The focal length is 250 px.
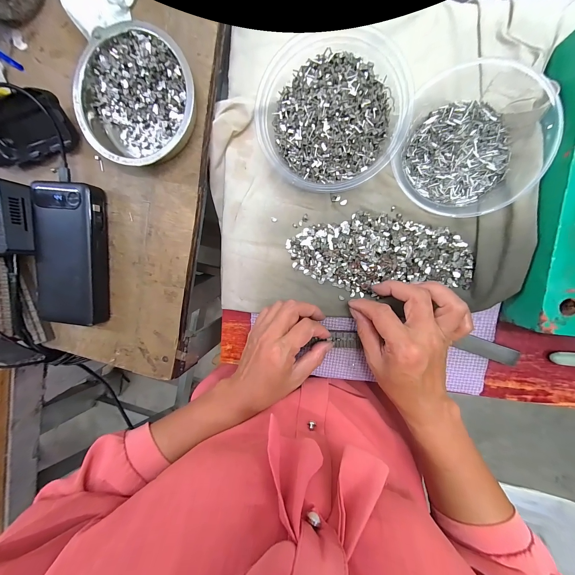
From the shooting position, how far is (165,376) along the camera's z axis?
299 mm

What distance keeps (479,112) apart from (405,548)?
0.354 meters

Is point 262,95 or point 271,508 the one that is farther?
point 262,95

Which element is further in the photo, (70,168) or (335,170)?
(70,168)

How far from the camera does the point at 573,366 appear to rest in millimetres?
254

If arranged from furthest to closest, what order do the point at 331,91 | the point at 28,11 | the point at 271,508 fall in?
the point at 28,11 → the point at 331,91 → the point at 271,508

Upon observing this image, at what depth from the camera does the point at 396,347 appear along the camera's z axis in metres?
0.213

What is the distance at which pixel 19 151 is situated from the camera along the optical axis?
0.281 meters

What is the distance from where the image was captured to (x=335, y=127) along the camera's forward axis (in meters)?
0.220

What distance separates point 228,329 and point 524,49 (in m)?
0.412

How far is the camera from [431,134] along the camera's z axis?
0.238 meters

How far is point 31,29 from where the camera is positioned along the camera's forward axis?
10.25 inches

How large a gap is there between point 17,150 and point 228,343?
0.326 metres

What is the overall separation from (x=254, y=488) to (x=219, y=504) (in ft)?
0.084

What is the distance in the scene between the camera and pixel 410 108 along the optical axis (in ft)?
0.684

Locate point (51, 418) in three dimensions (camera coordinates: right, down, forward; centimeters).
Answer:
(-78.1, 43.2, 81.6)

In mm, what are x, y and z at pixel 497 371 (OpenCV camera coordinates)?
(240, 96, 282)

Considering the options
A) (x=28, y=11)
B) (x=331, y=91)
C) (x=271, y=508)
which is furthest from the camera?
(x=28, y=11)

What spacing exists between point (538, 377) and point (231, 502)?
1.104 feet

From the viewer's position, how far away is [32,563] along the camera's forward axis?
0.491 ft

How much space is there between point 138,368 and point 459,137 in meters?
0.423

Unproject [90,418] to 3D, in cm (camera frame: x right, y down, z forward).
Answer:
(-111.6, 74.2, 140.1)

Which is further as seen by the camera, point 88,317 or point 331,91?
point 88,317
